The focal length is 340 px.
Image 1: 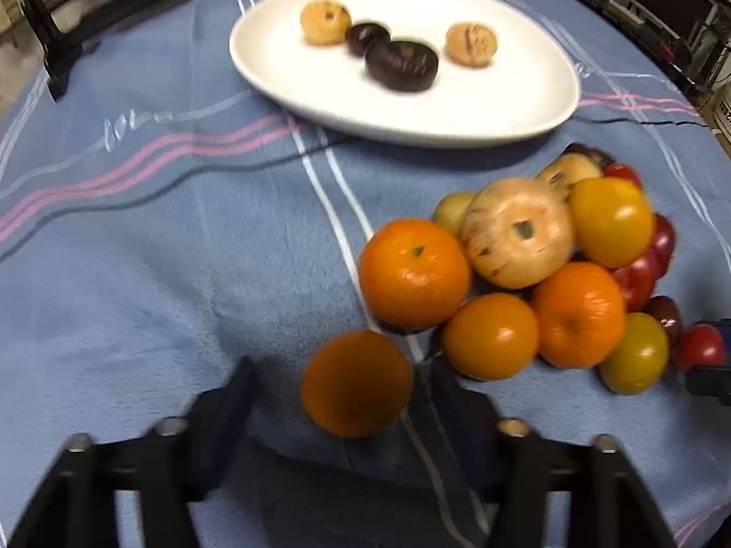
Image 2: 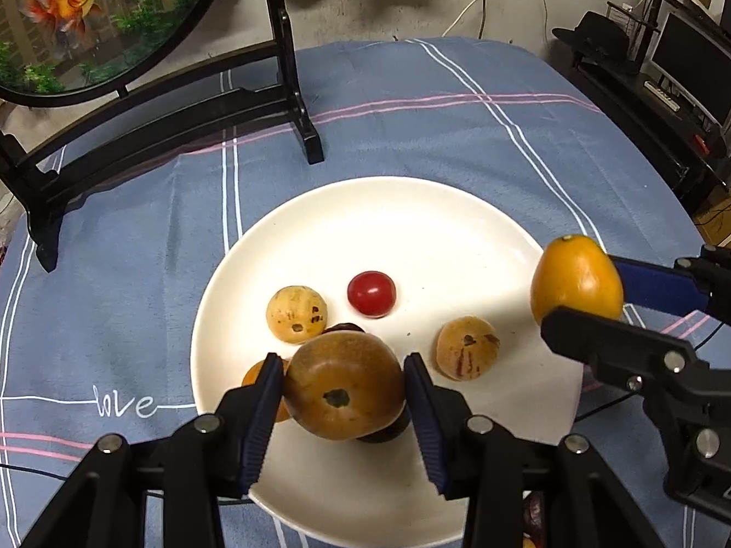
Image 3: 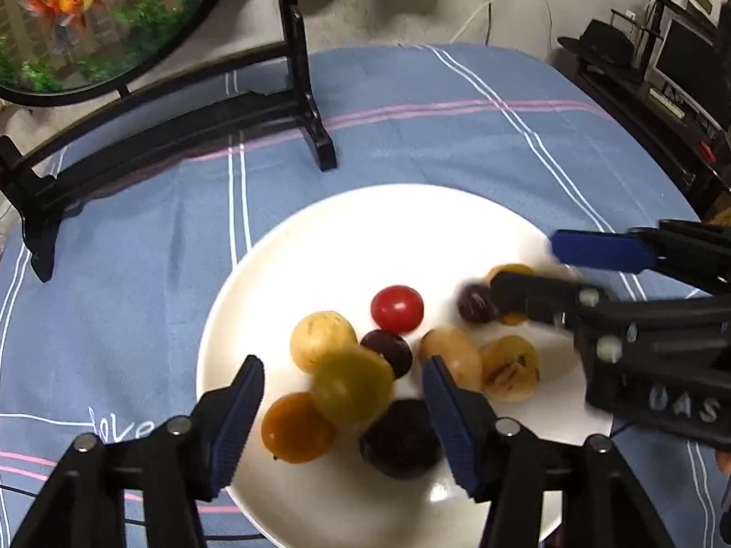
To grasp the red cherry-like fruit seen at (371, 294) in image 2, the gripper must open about 32 mm.
